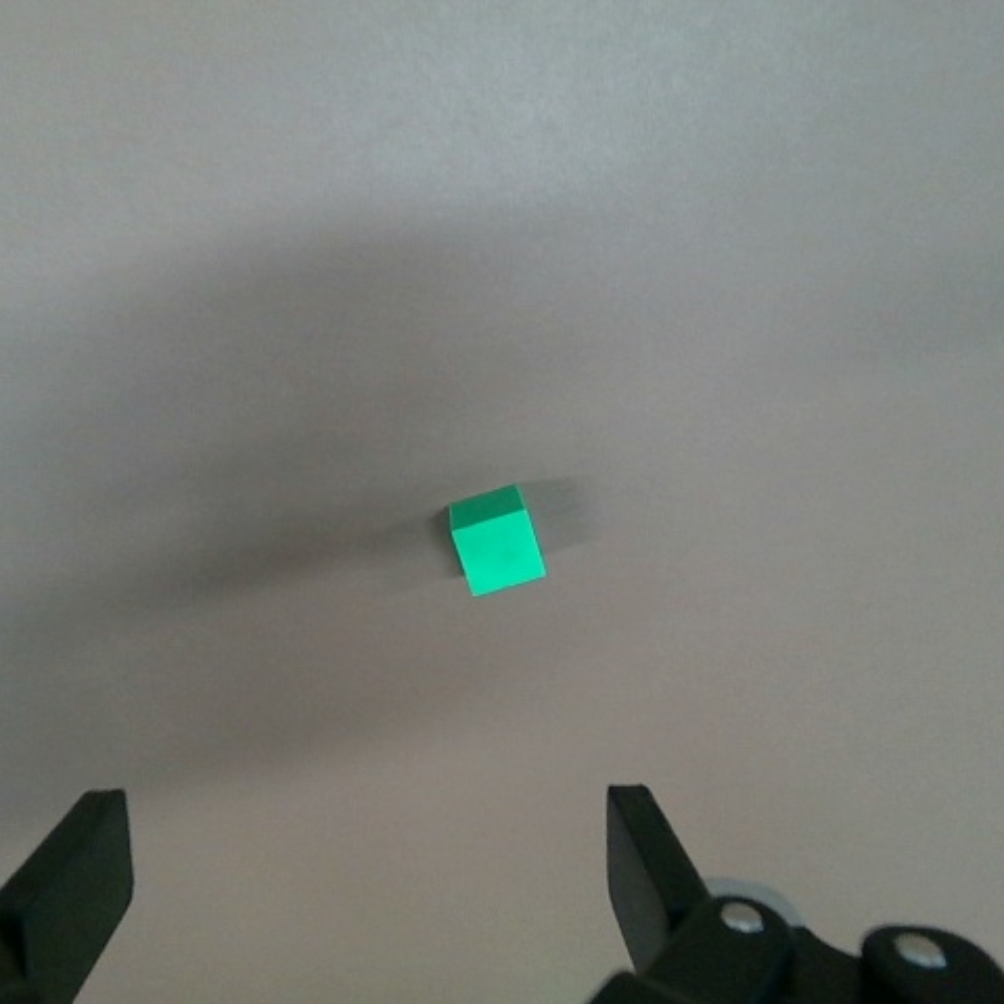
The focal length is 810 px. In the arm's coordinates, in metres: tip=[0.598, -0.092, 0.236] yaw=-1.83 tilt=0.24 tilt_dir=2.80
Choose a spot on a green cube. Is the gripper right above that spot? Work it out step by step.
Green cube: at (490, 523)
Where the gripper would land: (405, 454)
Offset right in the picture ≈ 0.039 m
Offset up in the picture ≈ -0.024 m
Picture right, in the arm's axes = (cos(yaw), sin(yaw)) = (cos(-1.83), sin(-1.83)) = (-0.256, -0.967)
Picture up, in the arm's axes = (-sin(yaw), cos(yaw)) = (0.967, -0.256)
Move = offset right · picture right + offset up · picture up = 0.039 · (-0.256, -0.967) + (-0.024) · (0.967, -0.256) = (-0.033, -0.032) m
Goal = tip + move = (0.598, -0.092) + (-0.033, -0.032) = (0.565, -0.124) m
Length of the move = √((-0.033)² + (-0.032)²) = 0.046 m
Lined up (within 0.02 m)? 0.046 ≥ 0.02, so no
